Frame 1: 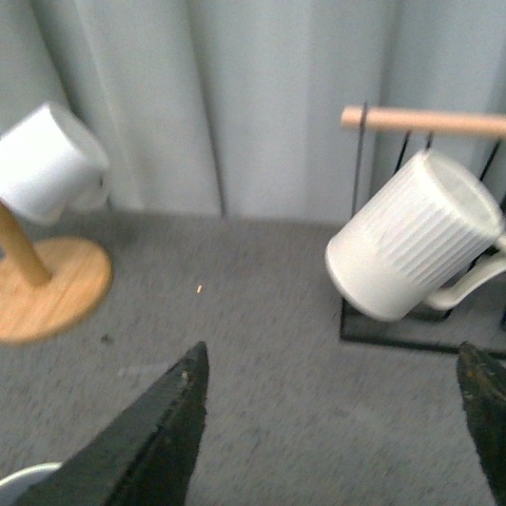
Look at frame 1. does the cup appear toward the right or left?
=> right
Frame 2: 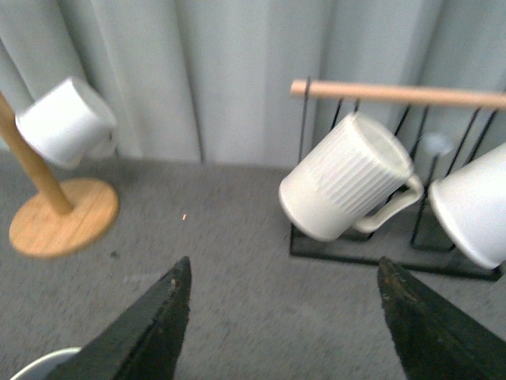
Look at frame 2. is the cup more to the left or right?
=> right
